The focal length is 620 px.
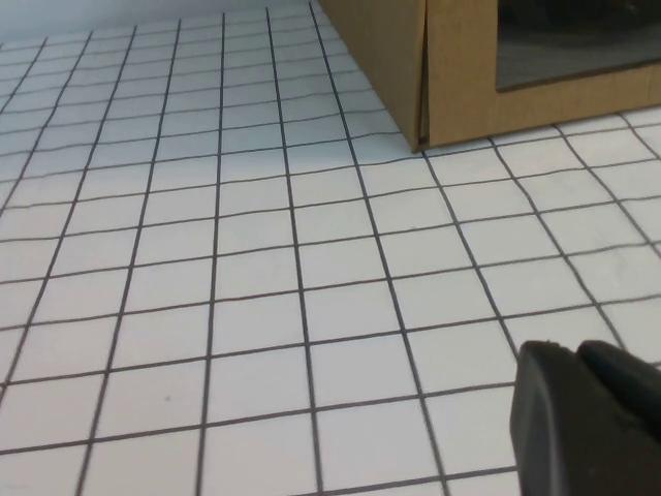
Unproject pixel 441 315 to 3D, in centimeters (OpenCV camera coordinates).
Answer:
(6.0, 3.0, 31.9)

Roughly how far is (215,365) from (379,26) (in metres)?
0.29

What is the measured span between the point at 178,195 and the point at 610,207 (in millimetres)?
273

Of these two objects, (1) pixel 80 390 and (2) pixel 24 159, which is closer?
(1) pixel 80 390

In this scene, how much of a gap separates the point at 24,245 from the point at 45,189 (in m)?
0.06

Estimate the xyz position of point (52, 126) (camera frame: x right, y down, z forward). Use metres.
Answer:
(-0.220, -0.105, 0.511)

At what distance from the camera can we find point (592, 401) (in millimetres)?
90

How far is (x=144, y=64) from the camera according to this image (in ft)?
1.96

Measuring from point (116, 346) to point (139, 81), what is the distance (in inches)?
13.09

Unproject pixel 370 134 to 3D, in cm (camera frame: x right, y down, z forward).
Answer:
(3.4, -9.0, 46.5)

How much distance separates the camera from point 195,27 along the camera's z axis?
26.26 inches

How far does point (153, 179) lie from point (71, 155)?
8.0cm

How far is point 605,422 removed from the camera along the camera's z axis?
3.33 inches

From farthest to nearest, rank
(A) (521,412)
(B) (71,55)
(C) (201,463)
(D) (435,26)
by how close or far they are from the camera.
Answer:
(B) (71,55) > (D) (435,26) > (C) (201,463) > (A) (521,412)

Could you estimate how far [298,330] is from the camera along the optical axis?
31.7cm

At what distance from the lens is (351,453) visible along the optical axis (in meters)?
0.26

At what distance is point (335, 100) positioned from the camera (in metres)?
0.51

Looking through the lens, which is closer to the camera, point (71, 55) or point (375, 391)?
point (375, 391)

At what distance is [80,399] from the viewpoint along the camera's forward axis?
0.29 metres

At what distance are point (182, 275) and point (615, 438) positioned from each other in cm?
30.0

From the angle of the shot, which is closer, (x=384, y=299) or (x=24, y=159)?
(x=384, y=299)

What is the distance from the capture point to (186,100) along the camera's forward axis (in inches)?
20.99

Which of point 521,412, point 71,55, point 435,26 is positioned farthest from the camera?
point 71,55
